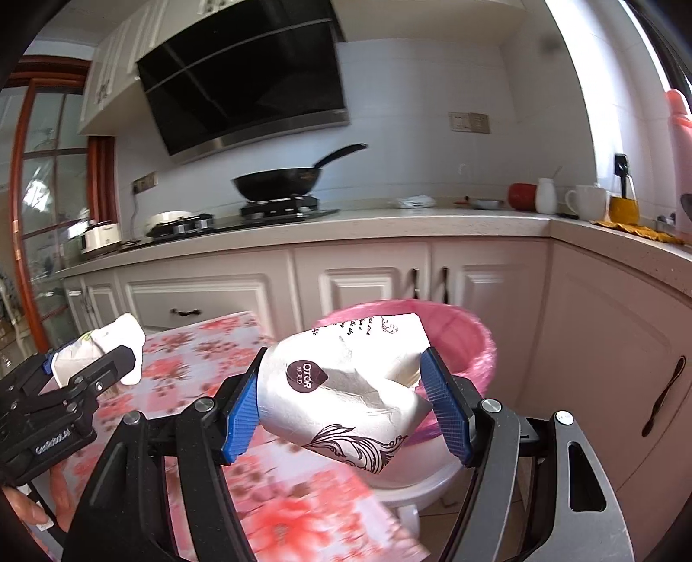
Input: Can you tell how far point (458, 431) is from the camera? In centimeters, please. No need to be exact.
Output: About 7cm
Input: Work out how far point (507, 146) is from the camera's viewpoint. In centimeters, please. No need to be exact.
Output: About 88cm
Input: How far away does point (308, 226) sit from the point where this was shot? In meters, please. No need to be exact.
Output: About 0.52m
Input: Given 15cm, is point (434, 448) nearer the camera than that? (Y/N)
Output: N
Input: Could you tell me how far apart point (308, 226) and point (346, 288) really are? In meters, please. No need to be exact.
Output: About 0.16m
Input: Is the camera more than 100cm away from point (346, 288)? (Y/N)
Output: N
